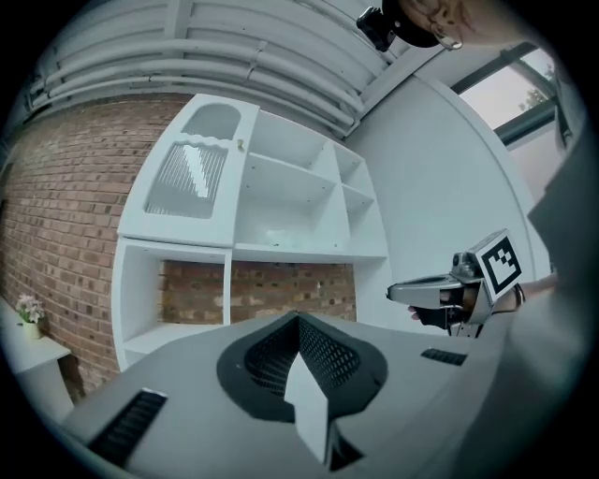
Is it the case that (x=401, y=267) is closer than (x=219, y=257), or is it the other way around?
(x=219, y=257)

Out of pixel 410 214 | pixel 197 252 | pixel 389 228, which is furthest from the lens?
pixel 389 228

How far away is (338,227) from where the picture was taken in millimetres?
578

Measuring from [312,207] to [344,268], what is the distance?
478 millimetres

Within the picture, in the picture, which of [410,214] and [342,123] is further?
[342,123]

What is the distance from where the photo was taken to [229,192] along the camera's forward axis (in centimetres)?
34.6

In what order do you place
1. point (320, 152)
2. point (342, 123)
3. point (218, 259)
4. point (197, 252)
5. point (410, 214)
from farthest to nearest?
point (342, 123)
point (410, 214)
point (320, 152)
point (218, 259)
point (197, 252)

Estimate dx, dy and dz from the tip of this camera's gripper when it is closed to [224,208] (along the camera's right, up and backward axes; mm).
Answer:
(-202, 134, -219)

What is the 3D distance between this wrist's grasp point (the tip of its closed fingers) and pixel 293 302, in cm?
64.9

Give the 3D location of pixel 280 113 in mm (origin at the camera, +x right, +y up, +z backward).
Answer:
(-187, 1170, -1045)

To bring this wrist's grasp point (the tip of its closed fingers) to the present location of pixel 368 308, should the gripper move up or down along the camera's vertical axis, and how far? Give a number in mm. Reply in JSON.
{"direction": "down", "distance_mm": 343}

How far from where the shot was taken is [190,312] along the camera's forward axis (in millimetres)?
457

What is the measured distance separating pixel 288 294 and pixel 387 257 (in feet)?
1.789

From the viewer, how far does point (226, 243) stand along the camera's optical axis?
1.028 feet

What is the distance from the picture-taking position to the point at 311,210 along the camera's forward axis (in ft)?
2.543

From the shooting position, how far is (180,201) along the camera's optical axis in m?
0.287

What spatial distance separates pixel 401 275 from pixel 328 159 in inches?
35.20

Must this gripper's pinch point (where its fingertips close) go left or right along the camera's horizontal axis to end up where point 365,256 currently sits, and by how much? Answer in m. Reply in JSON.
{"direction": "right", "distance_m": 0.283}

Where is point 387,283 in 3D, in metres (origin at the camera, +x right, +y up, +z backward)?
(0.449, -0.225, -0.651)

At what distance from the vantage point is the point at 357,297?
0.795m

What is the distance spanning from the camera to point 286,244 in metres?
0.679

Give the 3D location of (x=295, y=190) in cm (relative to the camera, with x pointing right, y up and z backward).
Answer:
(-2.4, 23.2, -64.1)

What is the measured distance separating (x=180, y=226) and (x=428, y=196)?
4.050ft

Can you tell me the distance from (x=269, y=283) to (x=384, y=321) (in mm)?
643

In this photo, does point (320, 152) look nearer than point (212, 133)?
No

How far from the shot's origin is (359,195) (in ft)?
2.272

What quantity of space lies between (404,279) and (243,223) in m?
1.054
